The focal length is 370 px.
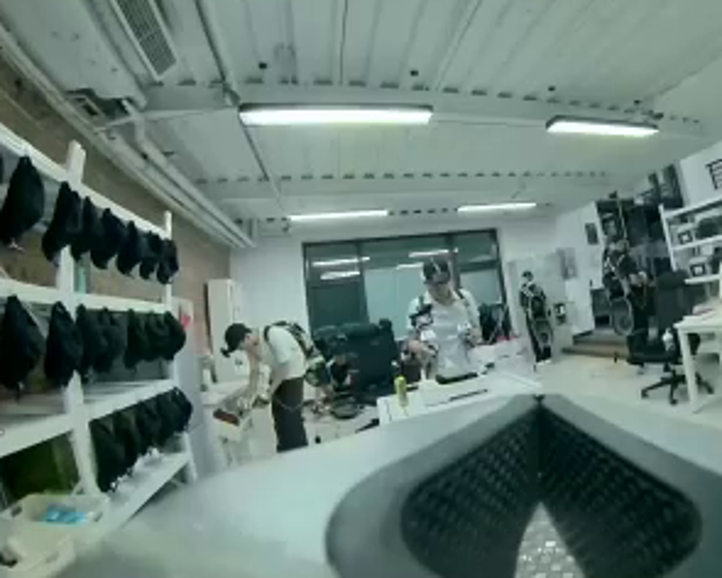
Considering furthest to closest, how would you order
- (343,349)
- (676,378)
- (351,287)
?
(351,287)
(343,349)
(676,378)

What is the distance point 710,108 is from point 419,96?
3.053m

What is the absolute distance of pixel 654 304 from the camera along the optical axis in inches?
107.01

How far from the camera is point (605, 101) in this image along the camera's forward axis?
244.4 cm

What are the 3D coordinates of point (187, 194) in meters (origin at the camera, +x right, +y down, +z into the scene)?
(-1.615, -0.780, 3.472)

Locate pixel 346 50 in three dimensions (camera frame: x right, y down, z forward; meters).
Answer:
(-0.193, -1.444, 2.091)

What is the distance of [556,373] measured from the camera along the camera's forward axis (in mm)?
4431

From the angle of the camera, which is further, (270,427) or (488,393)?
(270,427)

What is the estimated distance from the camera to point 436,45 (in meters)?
1.993

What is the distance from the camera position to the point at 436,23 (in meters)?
1.793

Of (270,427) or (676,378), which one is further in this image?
(270,427)

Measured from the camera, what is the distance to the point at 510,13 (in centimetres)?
161.4

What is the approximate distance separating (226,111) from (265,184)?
1.869m

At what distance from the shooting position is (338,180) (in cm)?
432.5

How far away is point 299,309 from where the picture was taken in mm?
5433

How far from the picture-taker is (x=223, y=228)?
4704 millimetres

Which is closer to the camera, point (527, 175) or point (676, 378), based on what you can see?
point (676, 378)

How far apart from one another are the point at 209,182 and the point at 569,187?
439.1 centimetres

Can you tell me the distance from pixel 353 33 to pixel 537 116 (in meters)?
1.591

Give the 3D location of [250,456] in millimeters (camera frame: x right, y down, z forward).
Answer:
(-1139, 1622, 3822)

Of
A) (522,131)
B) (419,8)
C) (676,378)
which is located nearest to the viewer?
(419,8)

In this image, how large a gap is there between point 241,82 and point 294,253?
3171mm

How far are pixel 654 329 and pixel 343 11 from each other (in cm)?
356.6
